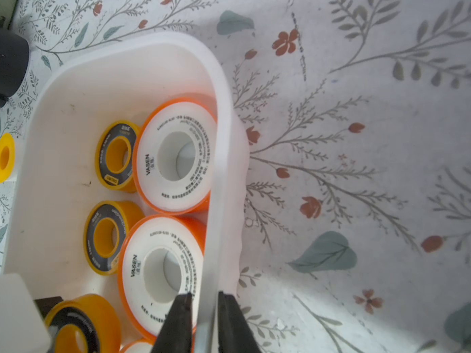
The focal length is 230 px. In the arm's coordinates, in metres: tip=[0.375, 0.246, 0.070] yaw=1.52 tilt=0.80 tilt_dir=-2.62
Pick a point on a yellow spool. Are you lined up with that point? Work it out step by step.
Yellow spool: pixel (115, 149)
Spot straight below the gripper: (204, 308)
Gap right in the picture ≈ -0.102 m
Gap up in the picture ≈ 0.089 m
Picture right, in the arm's axes = (cos(yaw), sin(yaw)) = (cos(1.52), sin(1.52)) = (0.051, 0.999)
Picture up, in the arm's axes = (-sin(yaw), cos(yaw)) = (-0.999, 0.051)
Move = gap right × picture right + gap up × picture up = -0.102 × (0.051, 0.999) + 0.089 × (-0.999, 0.051) = (-0.094, -0.097) m
Goal = tip + move = (0.375, 0.246) + (-0.094, -0.097) = (0.281, 0.149) m
Length of the move = √((-0.094)² + (-0.097)²) = 0.135 m
Lined up (within 0.02 m)? 0.135 ≥ 0.02, so no
